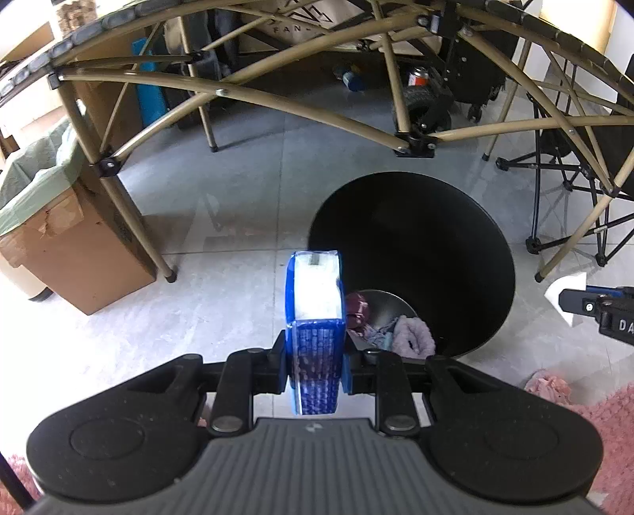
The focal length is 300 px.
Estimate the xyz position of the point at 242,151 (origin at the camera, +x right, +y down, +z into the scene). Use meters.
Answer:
(-0.210, -0.322, 0.781)

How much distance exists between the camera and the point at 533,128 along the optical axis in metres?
0.26

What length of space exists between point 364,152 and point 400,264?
0.43m

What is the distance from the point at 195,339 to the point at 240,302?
0.11m

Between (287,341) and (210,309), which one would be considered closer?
(287,341)

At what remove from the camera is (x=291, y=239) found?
621 mm

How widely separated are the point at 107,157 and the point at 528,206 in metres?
0.97

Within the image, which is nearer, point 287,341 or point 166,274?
point 287,341

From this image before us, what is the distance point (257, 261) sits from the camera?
593mm

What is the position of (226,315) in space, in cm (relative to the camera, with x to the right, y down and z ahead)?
(-16.8, 9.5, 53.1)

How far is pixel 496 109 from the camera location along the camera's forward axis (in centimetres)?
97.7

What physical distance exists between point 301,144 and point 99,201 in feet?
1.86

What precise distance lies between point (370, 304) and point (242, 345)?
245mm

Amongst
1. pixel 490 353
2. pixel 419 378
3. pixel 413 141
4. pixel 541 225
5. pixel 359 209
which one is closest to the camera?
pixel 419 378

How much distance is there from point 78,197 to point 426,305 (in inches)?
23.44

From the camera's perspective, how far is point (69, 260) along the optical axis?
0.39m

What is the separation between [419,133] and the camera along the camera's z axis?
0.30m

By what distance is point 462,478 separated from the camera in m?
0.04

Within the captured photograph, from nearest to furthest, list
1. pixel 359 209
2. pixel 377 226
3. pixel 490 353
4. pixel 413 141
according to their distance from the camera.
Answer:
pixel 413 141 → pixel 359 209 → pixel 377 226 → pixel 490 353

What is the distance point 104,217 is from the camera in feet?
1.27

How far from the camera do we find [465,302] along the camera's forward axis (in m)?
0.37

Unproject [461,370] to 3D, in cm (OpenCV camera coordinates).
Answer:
(4.5, 3.3, 8.1)

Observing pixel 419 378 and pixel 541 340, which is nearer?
pixel 419 378
